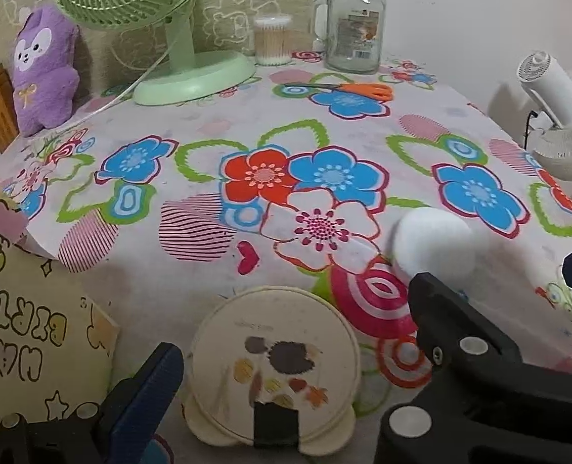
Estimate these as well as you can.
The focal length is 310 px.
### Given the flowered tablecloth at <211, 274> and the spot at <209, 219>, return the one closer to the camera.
flowered tablecloth at <211, 274>

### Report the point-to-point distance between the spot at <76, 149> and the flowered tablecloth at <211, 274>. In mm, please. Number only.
267

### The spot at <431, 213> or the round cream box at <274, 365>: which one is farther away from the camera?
spot at <431, 213>

